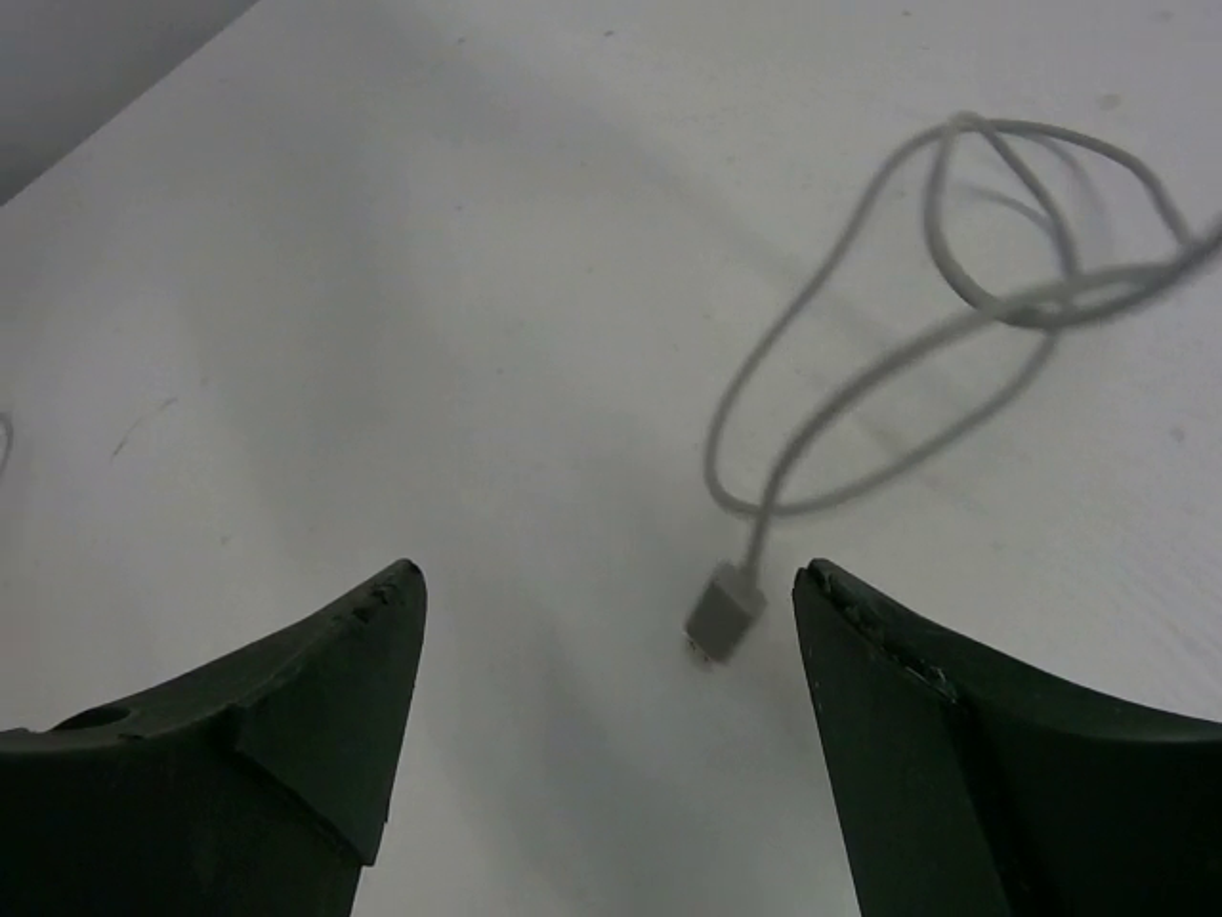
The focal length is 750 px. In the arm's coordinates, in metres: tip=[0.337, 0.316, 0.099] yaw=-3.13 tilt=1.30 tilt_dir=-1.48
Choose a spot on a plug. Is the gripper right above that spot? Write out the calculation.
Plug: at (732, 602)
Going straight down, the gripper lands at: (707, 677)
Offset right in the picture ≈ 0.010 m
Offset up in the picture ≈ 0.024 m
Picture right, in the arm's axes = (cos(yaw), sin(yaw)) = (cos(-3.13), sin(-3.13)) = (-1.000, -0.012)
Picture up, in the arm's axes = (-sin(yaw), cos(yaw)) = (0.012, -1.000)
Move = offset right × picture right + offset up × picture up = 0.010 × (-1.000, -0.012) + 0.024 × (0.012, -1.000) = (-0.010, -0.024) m
New position = tip + move = (0.337, 0.316) + (-0.010, -0.024) = (0.327, 0.292) m
Length of the move = √((-0.010)² + (-0.024)²) = 0.026 m
Lined up (within 0.02 m)? 0.026 ≥ 0.02, so no
